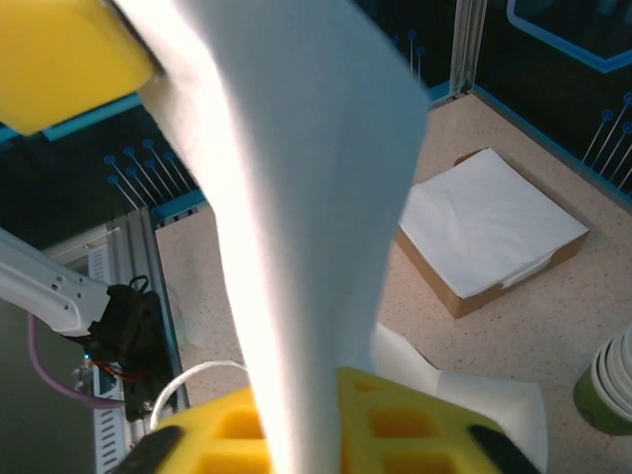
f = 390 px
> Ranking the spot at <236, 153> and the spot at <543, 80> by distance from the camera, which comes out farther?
The spot at <543, 80>.
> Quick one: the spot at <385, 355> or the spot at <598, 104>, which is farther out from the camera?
The spot at <598, 104>.
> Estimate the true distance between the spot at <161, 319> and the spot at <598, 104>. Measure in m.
0.761 m.
